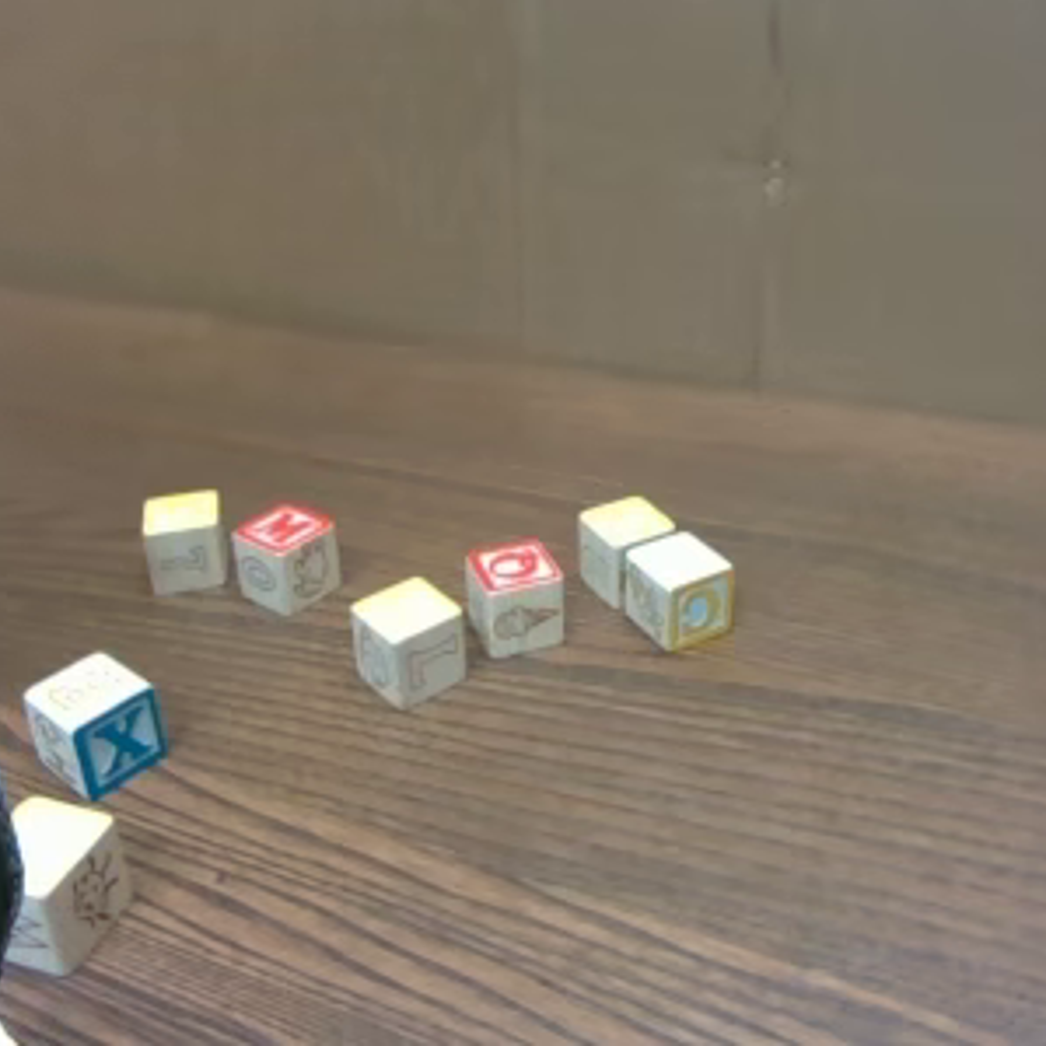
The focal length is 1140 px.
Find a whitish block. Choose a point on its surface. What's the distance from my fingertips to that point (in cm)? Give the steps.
Where the fingertips would meet: pixel (554, 828), depth ≈ 9.5 cm
Whitish block: pixel (64, 834), depth ≈ 31.0 cm
Forward = object depth − fingertip depth = 31.0 − 9.5 = 21.5 cm
Right of the fingertips ≈ -13.5 cm
Down from the fingertips ≈ 8.2 cm
Distance = √(forward² + right² + down²) = √(21.5² + (-13.5)² + 8.2²) = 26.7 cm
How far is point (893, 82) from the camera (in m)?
0.561
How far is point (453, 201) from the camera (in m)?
0.692
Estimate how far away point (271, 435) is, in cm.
61.3
